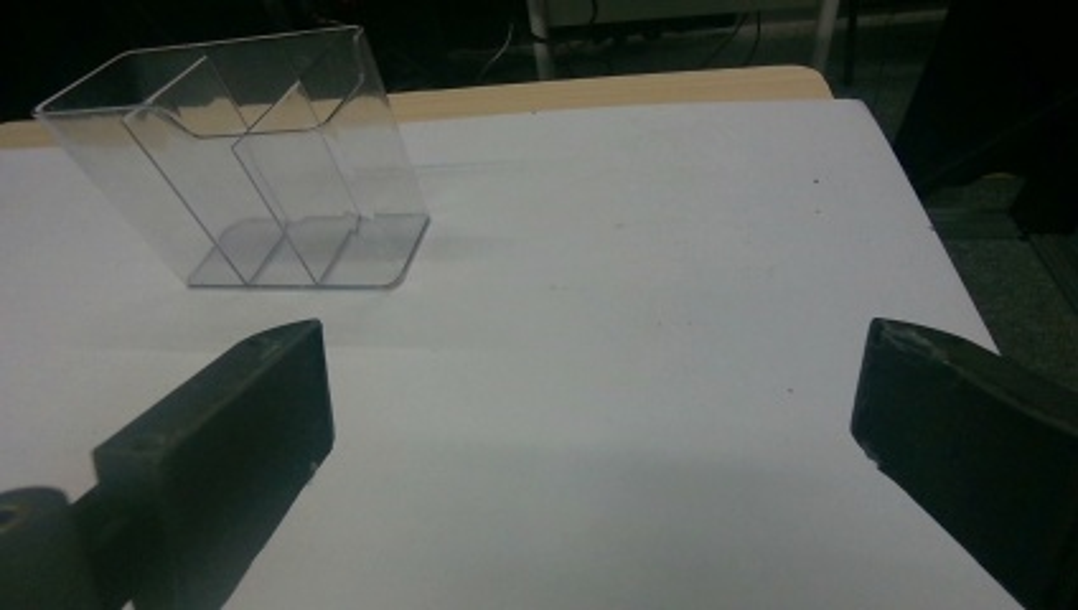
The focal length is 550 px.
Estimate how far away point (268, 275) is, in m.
0.281
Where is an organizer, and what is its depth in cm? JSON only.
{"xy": [247, 158], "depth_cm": 22.8}
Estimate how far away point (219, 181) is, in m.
0.236
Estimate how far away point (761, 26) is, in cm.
185.0
